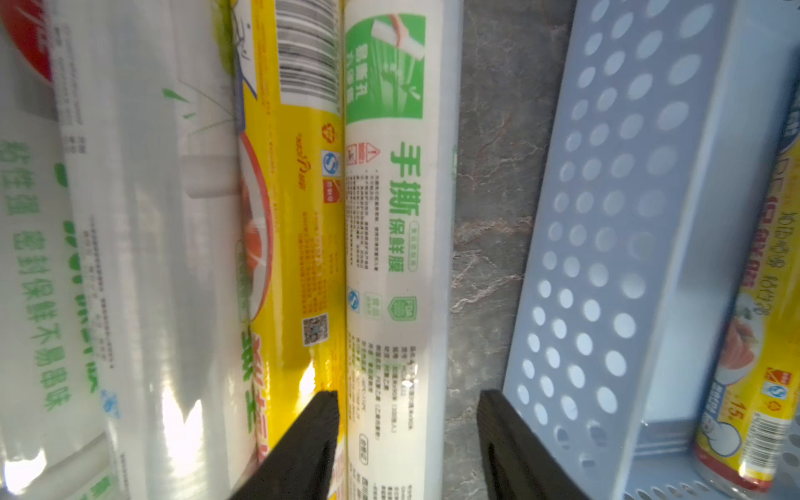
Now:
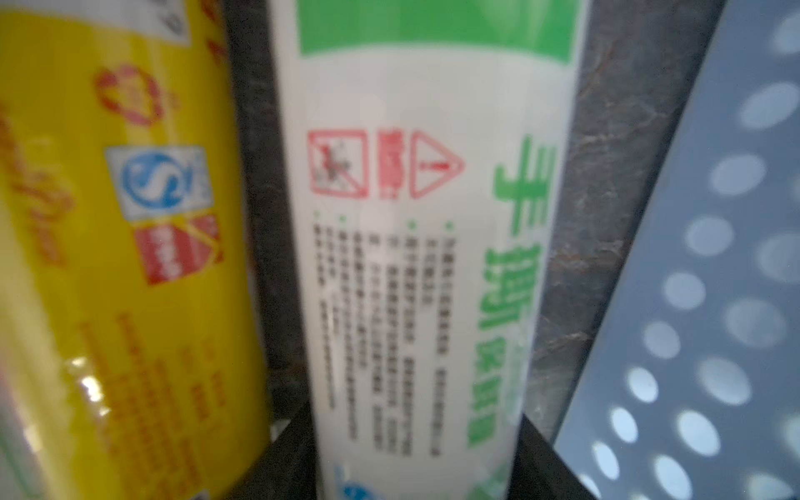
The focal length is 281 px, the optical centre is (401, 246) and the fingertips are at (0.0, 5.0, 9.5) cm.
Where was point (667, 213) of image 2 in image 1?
[547, 196]
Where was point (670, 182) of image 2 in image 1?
[547, 180]
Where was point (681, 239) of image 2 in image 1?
[552, 207]
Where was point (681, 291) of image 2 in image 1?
[554, 233]
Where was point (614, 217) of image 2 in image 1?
[524, 202]
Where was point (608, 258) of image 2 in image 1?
[525, 226]
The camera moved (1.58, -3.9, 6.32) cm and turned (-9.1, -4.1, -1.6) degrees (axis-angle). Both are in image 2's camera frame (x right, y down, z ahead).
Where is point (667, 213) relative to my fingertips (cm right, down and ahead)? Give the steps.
In image 1: (547, 196)
Lens distortion: small
Corrected for the turn = (547, 196) rotated by (9.1, 4.1, 1.6) degrees = (583, 150)
Disparity in x = 583 - 667 = -84 px
Pixels from centre = 583 - 401 = 182 px
Depth = (focal length × move right - pixels from centre × move ahead) / disparity = (281 × 1.58 - 182 × 6.32) / (-84) = (443.98 - 1150.24) / (-84) = -706.26 / (-84) = 8.4 cm
Right of the camera = (x - centre x) × depth / focal length = (667 - 401) × 8.4 / 281 = 8.0 cm
Down from the camera = (y - centre y) × depth / focal length = (213 - 246) × 8.4 / 281 = -1.0 cm
From the fingertips = (right, down, depth) - fingertips = (8.0, -1.0, 8.4) - (0.0, 5.0, 9.5) = (8.0, -6.0, -1.1) cm
Would closing now pinch that exact spot? no
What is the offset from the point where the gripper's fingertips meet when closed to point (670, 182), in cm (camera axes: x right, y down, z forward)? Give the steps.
In image 1: (547, 180)
Lens distortion: small
Corrected for the turn = (547, 180) rotated by (9.1, 4.1, 1.6) degrees = (585, 132)
Disparity in x = 585 - 670 = -85 px
Pixels from centre = 585 - 401 = 184 px
Depth = (focal length × move right - pixels from centre × move ahead) / disparity = (281 × 1.58 - 184 × 6.32) / (-85) = (443.98 - 1162.88) / (-85) = -718.9 / (-85) = 8.5 cm
Right of the camera = (x - centre x) × depth / focal length = (670 - 401) × 8.5 / 281 = 8.1 cm
Down from the camera = (y - centre y) × depth / focal length = (182 - 246) × 8.5 / 281 = -1.9 cm
From the fingertips = (right, down, depth) - fingertips = (8.1, -1.9, 8.5) - (0.0, 5.0, 9.5) = (8.1, -6.9, -1.0) cm
Would closing now pinch that exact spot? no
